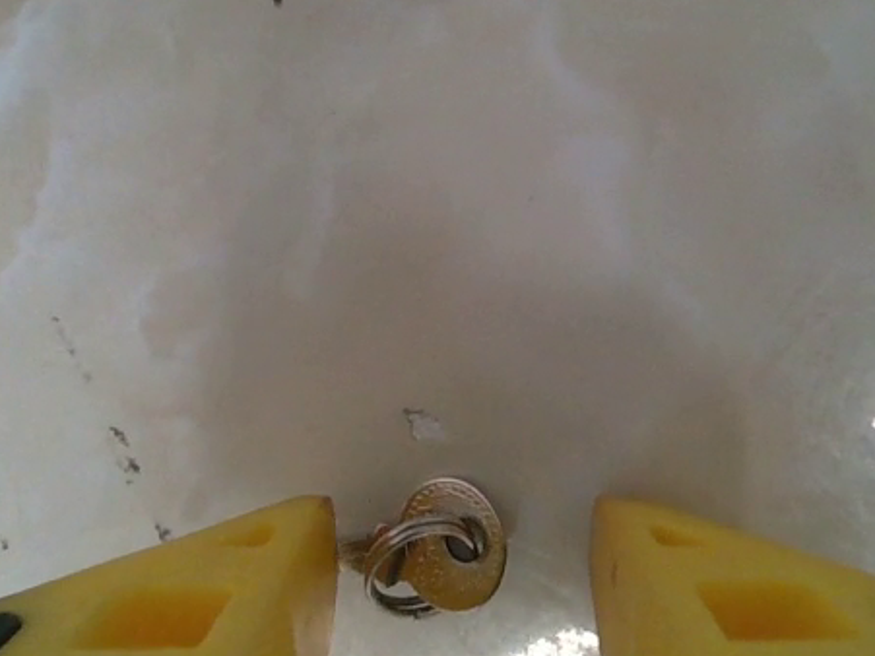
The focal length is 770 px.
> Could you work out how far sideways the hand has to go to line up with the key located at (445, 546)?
Left by 0.1 in
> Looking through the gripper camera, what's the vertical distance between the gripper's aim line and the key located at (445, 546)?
Down by 0.1 in
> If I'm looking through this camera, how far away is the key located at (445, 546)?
3.7 in
